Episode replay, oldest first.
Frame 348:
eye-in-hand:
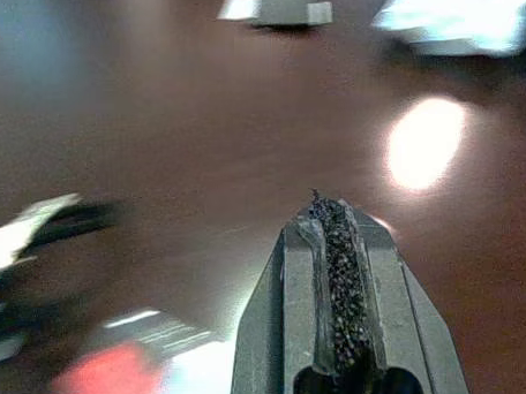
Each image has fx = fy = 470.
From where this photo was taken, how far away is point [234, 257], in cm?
21.7 centimetres.
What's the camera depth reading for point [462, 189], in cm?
25.7 centimetres.
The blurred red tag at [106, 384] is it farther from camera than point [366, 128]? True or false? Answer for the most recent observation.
False.
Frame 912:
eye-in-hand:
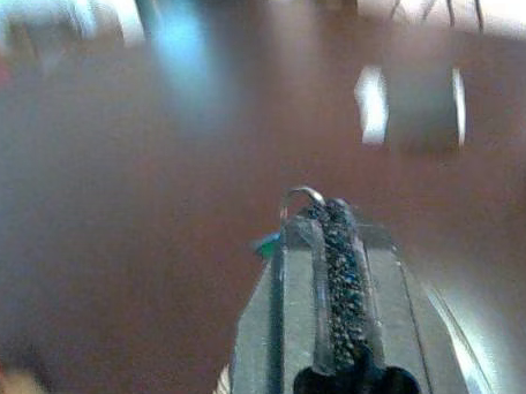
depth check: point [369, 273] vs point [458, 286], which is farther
Point [458, 286].
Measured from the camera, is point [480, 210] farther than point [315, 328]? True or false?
True.
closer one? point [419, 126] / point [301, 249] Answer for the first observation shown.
Point [301, 249].
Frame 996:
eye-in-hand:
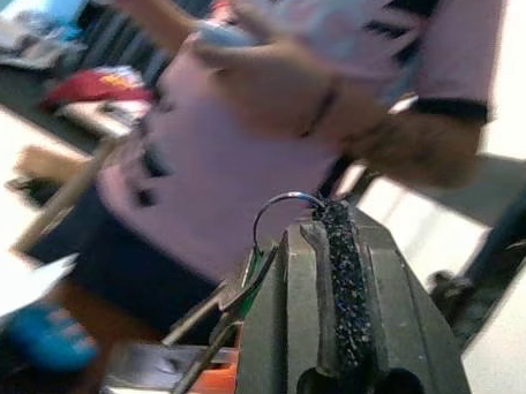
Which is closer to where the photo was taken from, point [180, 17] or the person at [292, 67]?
The person at [292, 67].
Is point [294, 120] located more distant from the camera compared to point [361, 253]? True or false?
True.
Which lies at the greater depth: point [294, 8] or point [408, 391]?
Point [294, 8].
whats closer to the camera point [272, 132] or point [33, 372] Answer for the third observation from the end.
Point [33, 372].
